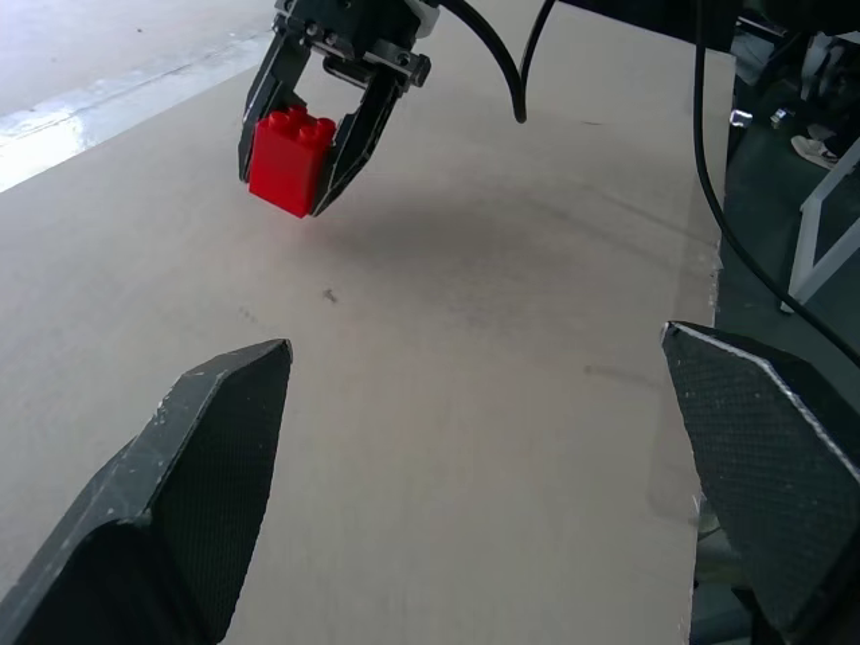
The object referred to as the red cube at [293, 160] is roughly 51 mm long.
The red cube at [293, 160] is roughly 36 mm across.
